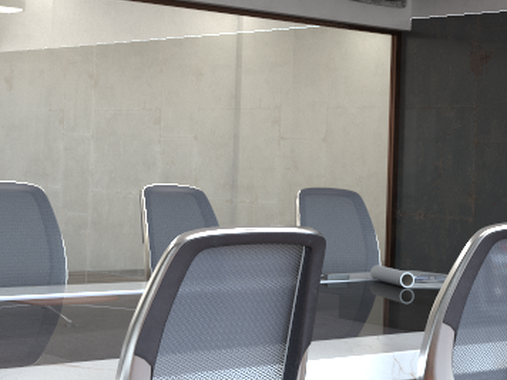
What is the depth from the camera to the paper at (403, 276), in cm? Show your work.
Edges: (369, 271), (443, 282)
Physical size across the line of sight: about 35.2 cm
Apparent size = sqrt((443 - 369)^2 + (282 - 271)^2) = 75 px
Focal length: about 1260 px
Depth = focal length * physical size / apparent size = 1260 * 35.2 / 75 = 591.4 cm
